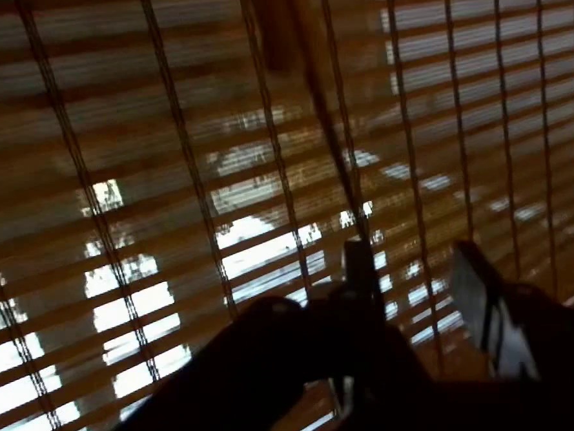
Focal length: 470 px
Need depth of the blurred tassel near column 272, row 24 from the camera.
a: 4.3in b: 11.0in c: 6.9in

b

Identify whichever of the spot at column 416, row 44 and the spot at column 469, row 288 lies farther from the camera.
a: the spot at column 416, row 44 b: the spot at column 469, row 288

a

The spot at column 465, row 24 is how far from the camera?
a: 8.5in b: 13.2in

b

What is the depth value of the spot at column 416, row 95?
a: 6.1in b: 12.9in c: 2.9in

b

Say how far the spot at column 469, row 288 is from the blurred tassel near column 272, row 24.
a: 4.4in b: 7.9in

b

